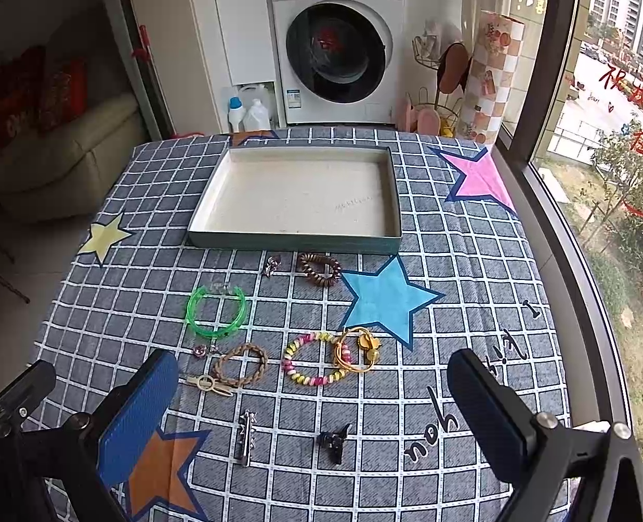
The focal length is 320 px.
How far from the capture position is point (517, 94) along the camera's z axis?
1.135m

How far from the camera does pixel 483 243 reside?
0.432m

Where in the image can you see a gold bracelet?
(358, 349)

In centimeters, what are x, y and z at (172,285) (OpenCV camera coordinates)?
(-20.5, 3.4, 40.8)

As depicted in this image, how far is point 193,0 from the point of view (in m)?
0.841

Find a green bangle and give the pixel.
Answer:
(215, 311)

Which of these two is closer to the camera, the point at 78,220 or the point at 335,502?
the point at 335,502

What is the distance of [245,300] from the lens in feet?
1.245

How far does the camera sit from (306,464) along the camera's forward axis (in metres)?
0.274

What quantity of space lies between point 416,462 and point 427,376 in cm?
9.7

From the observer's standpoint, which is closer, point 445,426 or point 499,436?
point 499,436

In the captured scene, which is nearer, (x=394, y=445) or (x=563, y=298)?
(x=394, y=445)

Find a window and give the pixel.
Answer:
(632,115)

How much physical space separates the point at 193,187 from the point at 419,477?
1.821 ft

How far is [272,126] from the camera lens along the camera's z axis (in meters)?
1.628

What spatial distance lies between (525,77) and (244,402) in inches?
62.98

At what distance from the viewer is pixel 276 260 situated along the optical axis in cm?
42.3

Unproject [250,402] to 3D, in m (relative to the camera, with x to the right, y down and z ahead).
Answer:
(-0.075, 0.152, 0.315)

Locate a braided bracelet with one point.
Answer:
[240, 364]

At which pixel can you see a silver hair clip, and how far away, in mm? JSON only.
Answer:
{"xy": [245, 437], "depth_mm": 284}

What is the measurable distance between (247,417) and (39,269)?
5.091 feet

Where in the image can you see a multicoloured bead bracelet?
(315, 358)

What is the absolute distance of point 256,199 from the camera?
0.497 m
